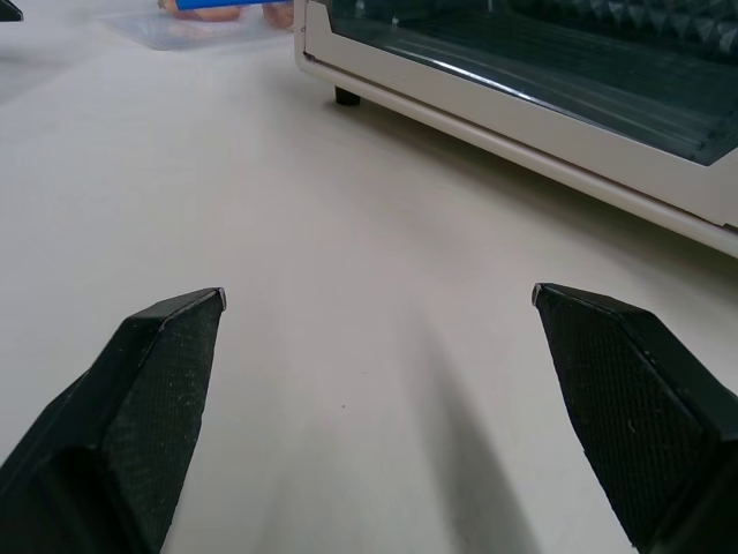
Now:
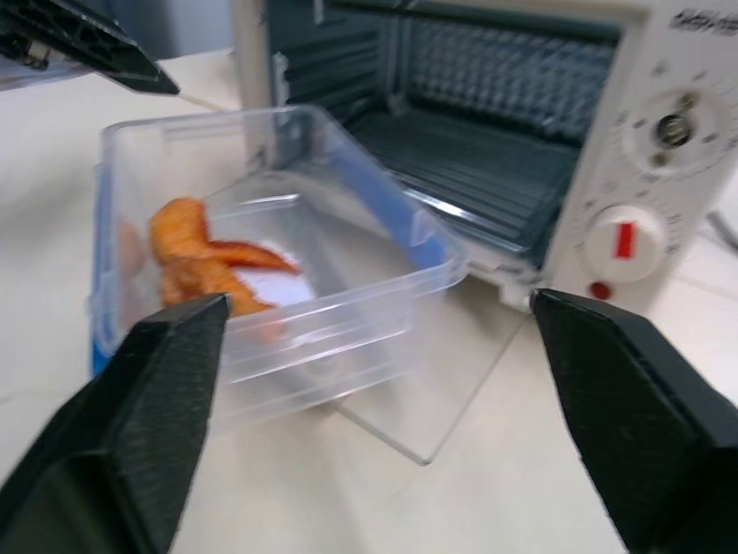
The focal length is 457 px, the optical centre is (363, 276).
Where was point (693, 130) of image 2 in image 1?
out of view
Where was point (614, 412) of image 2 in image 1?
on the gripper
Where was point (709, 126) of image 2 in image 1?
out of view
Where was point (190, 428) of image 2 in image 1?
on the gripper
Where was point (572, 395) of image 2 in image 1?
on the gripper
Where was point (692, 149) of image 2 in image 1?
out of view
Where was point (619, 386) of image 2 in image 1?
on the gripper
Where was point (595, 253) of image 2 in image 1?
out of view
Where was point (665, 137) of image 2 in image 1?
out of view
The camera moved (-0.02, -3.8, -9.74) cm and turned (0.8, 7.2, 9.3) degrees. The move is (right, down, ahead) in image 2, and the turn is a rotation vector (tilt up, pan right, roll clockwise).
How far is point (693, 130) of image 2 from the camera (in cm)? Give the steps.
In image 1: out of view, so can't triangulate
Depth ≈ 20.1 cm
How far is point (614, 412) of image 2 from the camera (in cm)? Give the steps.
In image 1: it moves with the camera, so can't triangulate
Depth ≈ 7.1 cm
